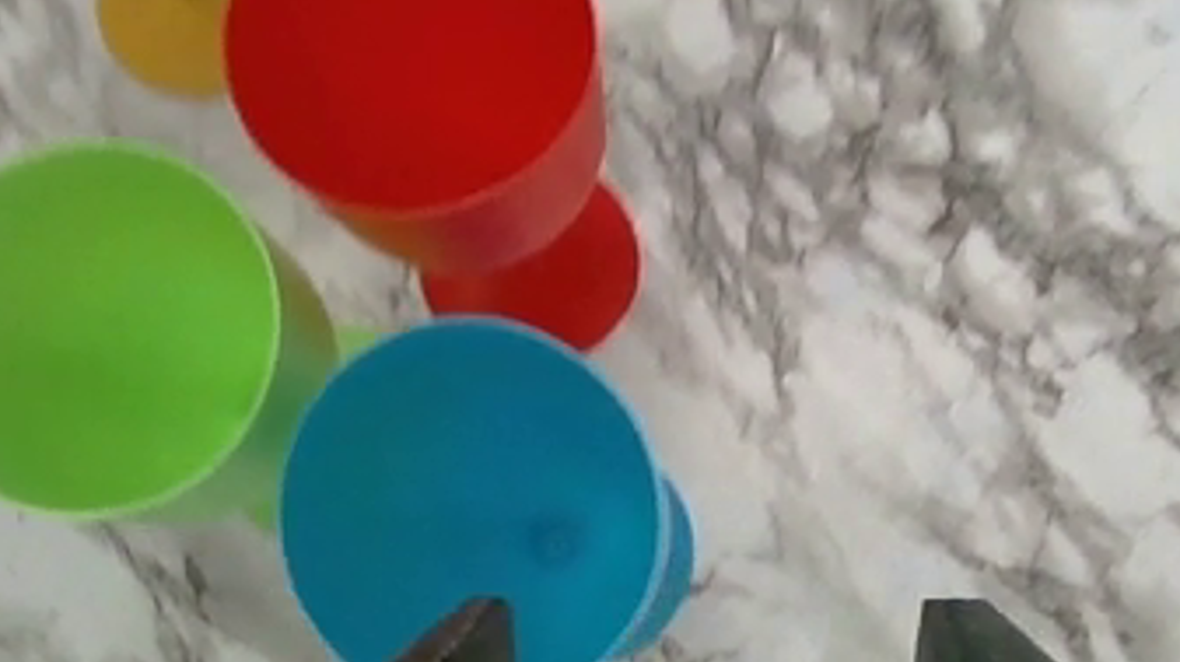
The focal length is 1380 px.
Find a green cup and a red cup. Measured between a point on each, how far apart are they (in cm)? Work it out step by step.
Green cup: at (117, 348), depth ~ 35.2 cm
Red cup: at (411, 22), depth ~ 34.4 cm
Offset across the image ~ 11.2 cm
Depth offset = 35.2 - 34.4 = 0.8 cm
Straight-line distance = sqrt(offset across the image**2 + depth offset**2) = sqrt(11.2**2 + 0.8**2) = 11.2 cm
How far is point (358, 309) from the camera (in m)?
0.465
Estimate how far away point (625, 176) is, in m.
0.473
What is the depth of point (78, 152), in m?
0.302
